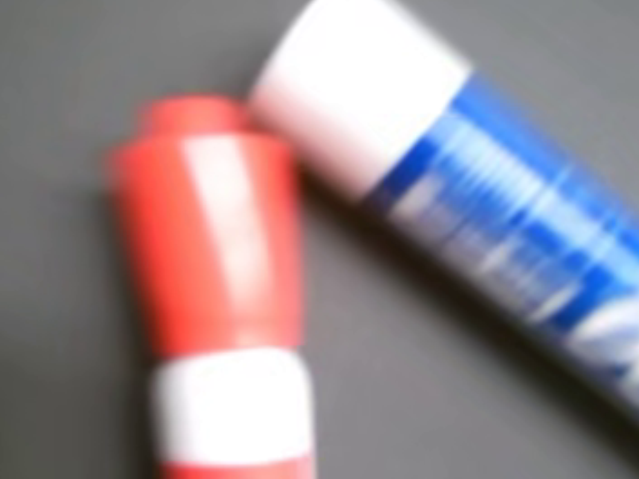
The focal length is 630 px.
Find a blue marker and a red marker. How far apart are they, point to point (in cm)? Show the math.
Blue marker: at (382, 107), depth ≈ 6.7 cm
Red marker: at (205, 185), depth ≈ 6.6 cm
Gap across the image ≈ 2.1 cm
Depth gap = 6.7 - 6.6 = 0.1 cm
Distance = √(gap across the image² + depth gap²) = √(2.1² + 0.1²) = 2.1 cm
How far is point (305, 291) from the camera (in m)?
0.083
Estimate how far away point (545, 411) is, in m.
0.087
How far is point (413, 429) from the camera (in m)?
0.085
